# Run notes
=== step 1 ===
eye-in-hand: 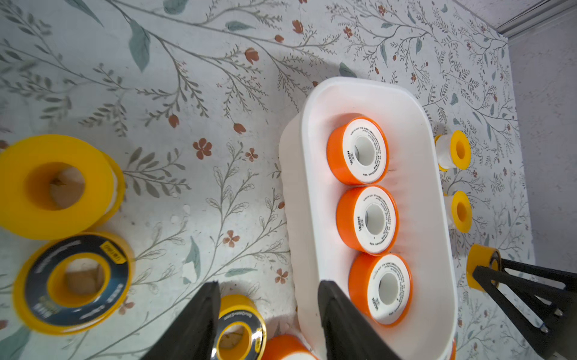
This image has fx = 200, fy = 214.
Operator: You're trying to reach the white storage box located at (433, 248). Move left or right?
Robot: For the white storage box located at (433, 248), it's right.
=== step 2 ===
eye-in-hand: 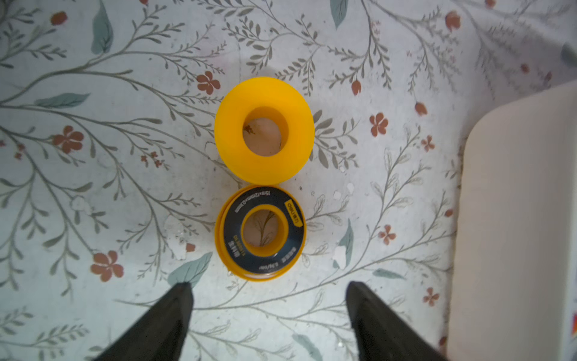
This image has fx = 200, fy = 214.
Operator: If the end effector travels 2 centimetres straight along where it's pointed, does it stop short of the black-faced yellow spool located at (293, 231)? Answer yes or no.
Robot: Yes
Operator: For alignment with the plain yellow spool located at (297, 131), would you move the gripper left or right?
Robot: It's right for the plain yellow spool located at (297, 131).
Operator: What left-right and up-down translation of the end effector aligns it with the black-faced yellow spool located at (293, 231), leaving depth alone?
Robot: It needs 1.1 centimetres to the right and 0.4 centimetres up.
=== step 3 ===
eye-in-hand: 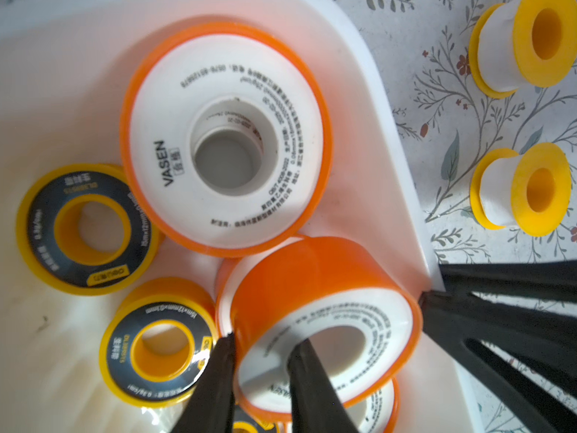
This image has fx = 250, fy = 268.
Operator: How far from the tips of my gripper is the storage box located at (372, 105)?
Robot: Something like 9.1 centimetres.
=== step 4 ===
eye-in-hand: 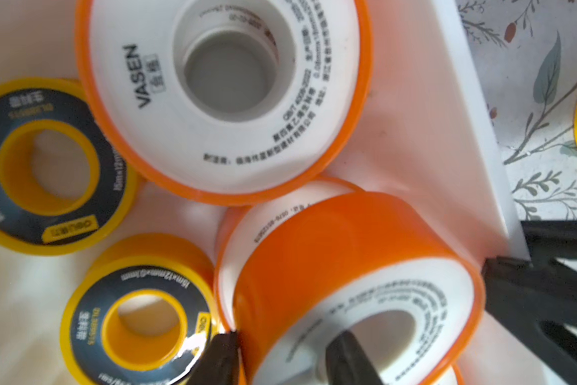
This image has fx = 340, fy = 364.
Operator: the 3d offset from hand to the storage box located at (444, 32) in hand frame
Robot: It's 3.7 centimetres to the right, 7.7 centimetres up and 2.4 centimetres forward.
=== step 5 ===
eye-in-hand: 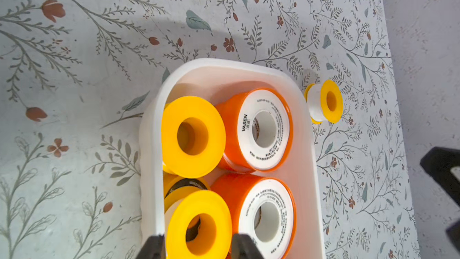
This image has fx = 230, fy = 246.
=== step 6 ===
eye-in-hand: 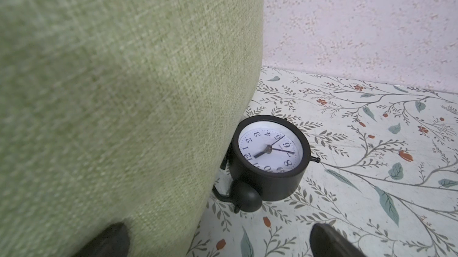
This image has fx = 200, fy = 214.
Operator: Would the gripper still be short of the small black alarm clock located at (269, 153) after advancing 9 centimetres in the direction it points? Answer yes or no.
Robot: Yes
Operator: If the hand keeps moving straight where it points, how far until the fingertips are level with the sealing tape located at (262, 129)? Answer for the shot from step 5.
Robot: 13.3 centimetres more.
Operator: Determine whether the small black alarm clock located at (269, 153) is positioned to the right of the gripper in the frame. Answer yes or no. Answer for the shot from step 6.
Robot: Yes
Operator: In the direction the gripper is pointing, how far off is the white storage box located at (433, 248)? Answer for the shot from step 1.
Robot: About 9.9 centimetres, forward only.
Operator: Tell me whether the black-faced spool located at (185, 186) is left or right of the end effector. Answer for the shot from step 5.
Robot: Easy: left.
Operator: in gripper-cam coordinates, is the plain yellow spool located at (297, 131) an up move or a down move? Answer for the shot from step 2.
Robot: Move the hand up.
